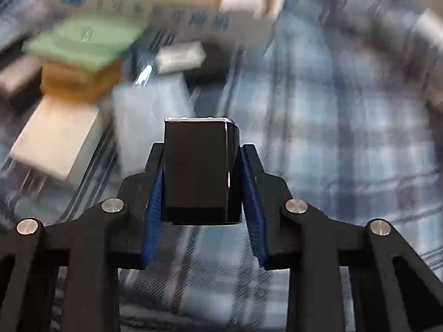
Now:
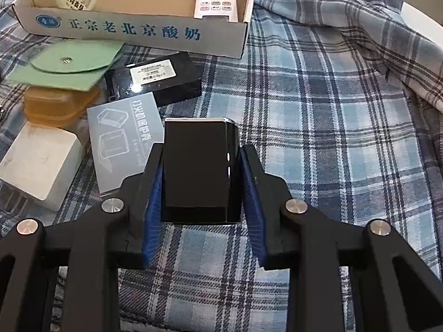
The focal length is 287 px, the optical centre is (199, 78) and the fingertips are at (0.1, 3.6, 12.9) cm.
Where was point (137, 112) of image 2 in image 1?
[164, 96]
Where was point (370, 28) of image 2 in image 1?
[392, 33]
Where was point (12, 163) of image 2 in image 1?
[28, 140]
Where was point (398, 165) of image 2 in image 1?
[411, 168]
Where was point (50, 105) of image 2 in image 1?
[69, 83]
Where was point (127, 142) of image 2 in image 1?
[154, 125]
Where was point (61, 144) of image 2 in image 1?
[80, 124]
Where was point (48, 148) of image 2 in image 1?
[67, 127]
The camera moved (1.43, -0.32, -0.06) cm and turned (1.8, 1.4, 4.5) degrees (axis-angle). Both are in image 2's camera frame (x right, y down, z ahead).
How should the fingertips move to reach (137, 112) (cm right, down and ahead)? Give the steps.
In image 1: (164, 96)
Lens distortion: small
Without the rotation = (164, 96) rotated by (-1.8, -1.4, -4.5) degrees = (159, 108)
Disparity in x = 159 - 137 = 22 px
Pixels from centre = 159 - 199 = -40 px
Depth = (focal length * move right - pixels from centre * move ahead) / disparity = (287 * 1.43 - (-40) * (-0.06)) / 22 = (410.41 - 2.4) / 22 = 408.01 / 22 = 18.5 cm
Right of the camera = (x - centre x) * depth / focal length = (137 - 199) * 18.5 / 287 = -4.0 cm
Down from the camera = (y - centre y) * depth / focal length = (112 - 78) * 18.5 / 287 = 2.2 cm
From the fingertips = (right, down, depth) - fingertips = (-4.0, 2.2, 18.5) - (0.1, 3.6, 12.9) = (-4.1, -1.4, 5.6) cm
Between the fingers? no
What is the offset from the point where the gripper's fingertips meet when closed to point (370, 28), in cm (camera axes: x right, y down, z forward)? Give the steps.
In image 1: (392, 33)
Lens distortion: too large to triangulate
Depth: about 22.5 cm
Right of the camera: about 15.5 cm
Down from the camera: about -4.6 cm
From the fingertips = (right, down, depth) - fingertips = (15.5, -4.6, 22.5) - (0.1, 3.6, 12.9) = (15.4, -8.2, 9.6) cm
Between the fingers? no
